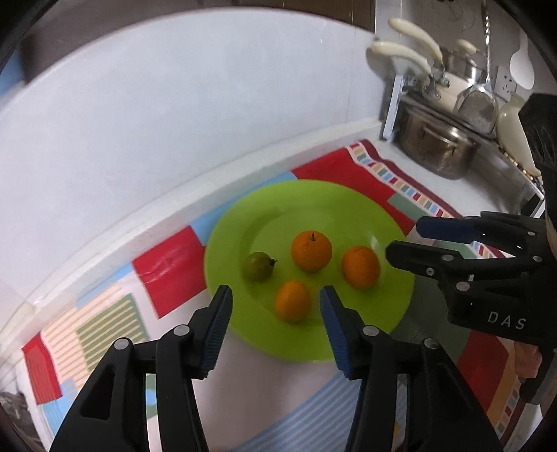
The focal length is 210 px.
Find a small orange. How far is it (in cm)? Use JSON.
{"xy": [293, 301], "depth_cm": 16.5}
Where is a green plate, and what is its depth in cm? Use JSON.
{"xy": [366, 216], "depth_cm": 24.0}
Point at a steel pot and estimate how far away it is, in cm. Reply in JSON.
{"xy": [437, 143], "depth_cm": 28.8}
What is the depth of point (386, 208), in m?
0.270
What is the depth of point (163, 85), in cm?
13.4
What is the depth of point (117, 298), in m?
0.185
